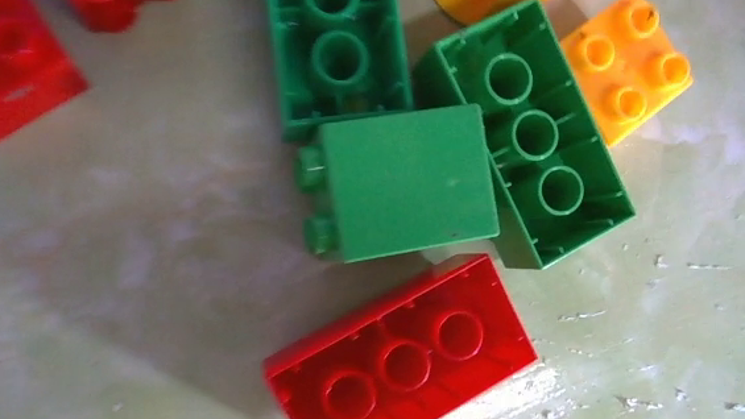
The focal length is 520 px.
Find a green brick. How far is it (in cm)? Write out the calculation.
Position in the image: (562, 196)
Opposite edges: (468, 27), (573, 250)
Size in the image = √((573 − 468)² + (250 − 27)²) = 246 px
Real size ≈ 6.3 cm
Distance = focal length × real size / size in the image = 520 × 6.3 / 246 = 13.3 cm
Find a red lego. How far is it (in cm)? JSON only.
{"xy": [368, 381], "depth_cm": 12.9}
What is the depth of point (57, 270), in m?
0.137
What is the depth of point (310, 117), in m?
0.127
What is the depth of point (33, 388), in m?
0.137
